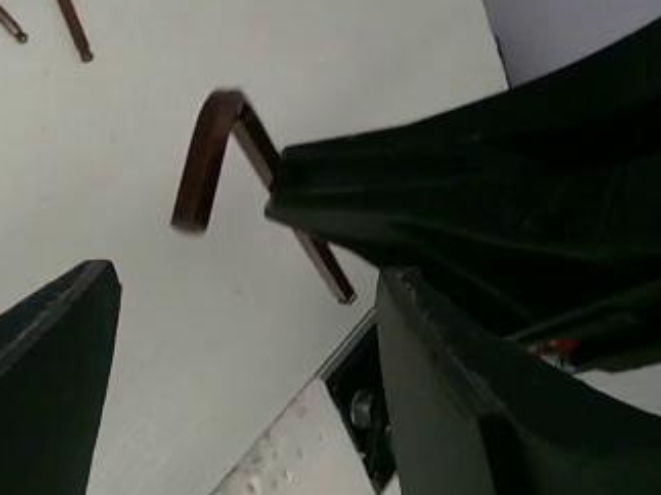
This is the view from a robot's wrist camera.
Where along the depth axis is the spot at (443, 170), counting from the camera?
Approx. 20.4 cm.
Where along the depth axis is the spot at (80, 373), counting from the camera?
Approx. 12.5 cm.
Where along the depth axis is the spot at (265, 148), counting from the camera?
Approx. 20.2 cm.
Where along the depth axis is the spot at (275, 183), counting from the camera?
Approx. 21.6 cm.
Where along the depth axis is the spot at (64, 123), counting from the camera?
Approx. 40.5 cm.
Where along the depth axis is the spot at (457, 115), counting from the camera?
Approx. 20.4 cm.
